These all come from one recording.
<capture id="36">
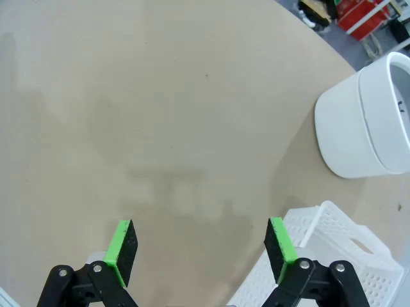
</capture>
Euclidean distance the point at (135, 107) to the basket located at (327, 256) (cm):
30.9
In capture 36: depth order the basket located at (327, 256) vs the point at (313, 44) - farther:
point at (313, 44)
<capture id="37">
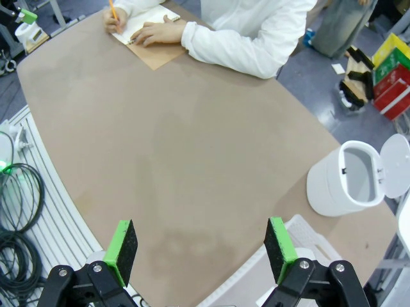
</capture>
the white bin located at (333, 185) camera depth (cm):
39.4
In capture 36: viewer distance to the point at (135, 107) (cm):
24.9
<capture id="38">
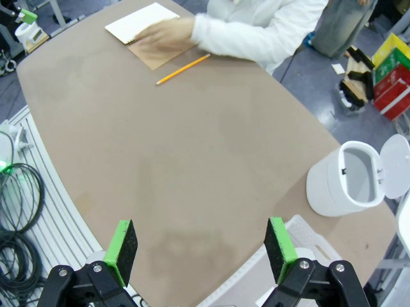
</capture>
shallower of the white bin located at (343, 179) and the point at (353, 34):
white bin located at (343, 179)
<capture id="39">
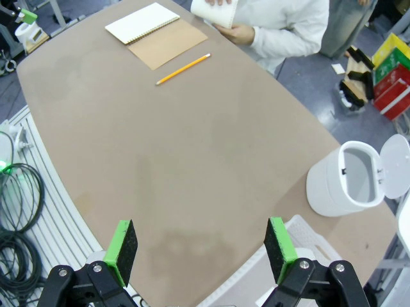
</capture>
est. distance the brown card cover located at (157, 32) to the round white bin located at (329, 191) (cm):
64.0
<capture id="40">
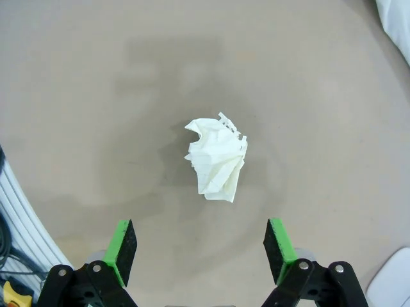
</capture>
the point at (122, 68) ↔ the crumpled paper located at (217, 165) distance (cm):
11.3
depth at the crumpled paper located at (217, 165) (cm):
17.2
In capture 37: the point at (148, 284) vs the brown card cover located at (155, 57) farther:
brown card cover located at (155, 57)
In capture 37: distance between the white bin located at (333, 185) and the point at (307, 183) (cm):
10.1
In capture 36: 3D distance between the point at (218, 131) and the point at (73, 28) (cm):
24.4
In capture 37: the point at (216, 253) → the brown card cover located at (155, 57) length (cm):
52.4
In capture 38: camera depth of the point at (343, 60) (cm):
193.9
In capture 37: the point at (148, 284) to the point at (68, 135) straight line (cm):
38.9
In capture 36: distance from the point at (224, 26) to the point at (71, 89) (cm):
21.7
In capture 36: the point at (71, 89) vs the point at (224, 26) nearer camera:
point at (71, 89)
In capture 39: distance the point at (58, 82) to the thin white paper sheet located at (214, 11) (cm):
51.7
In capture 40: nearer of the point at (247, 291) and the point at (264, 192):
point at (264, 192)
